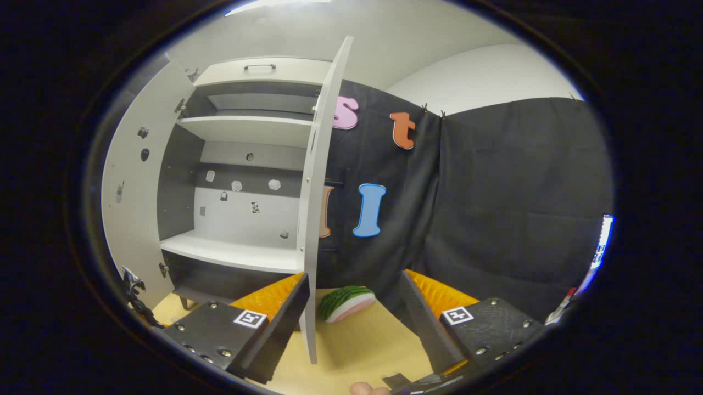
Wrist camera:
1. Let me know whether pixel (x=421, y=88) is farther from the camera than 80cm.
yes
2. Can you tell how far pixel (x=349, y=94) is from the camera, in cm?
81.5cm
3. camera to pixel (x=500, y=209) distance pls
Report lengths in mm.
579mm
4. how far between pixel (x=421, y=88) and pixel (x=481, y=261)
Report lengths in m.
1.917m
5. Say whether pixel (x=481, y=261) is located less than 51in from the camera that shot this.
yes
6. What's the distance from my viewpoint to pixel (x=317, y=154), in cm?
21.2cm
